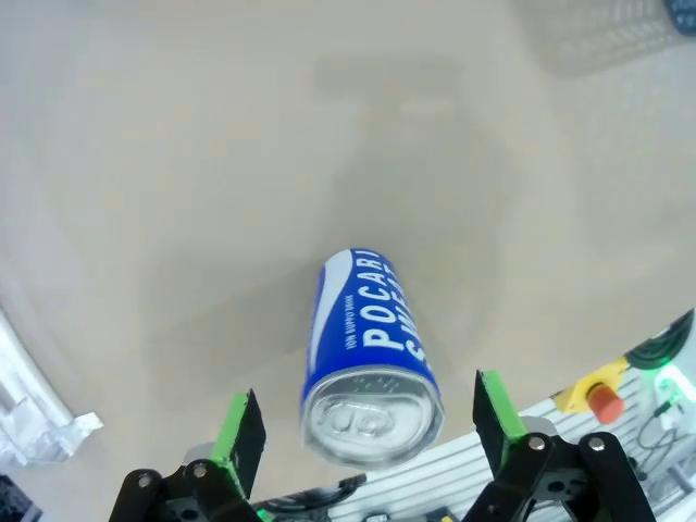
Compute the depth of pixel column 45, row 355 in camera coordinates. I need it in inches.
Its depth is about 10.4 inches.
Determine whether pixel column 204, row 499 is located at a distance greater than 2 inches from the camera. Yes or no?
yes
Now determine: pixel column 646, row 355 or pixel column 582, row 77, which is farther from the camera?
The more distant is pixel column 646, row 355.
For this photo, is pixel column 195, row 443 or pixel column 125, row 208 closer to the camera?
Pixel column 125, row 208 is the nearer one.
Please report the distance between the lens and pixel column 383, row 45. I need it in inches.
I'd say 7.7 inches.
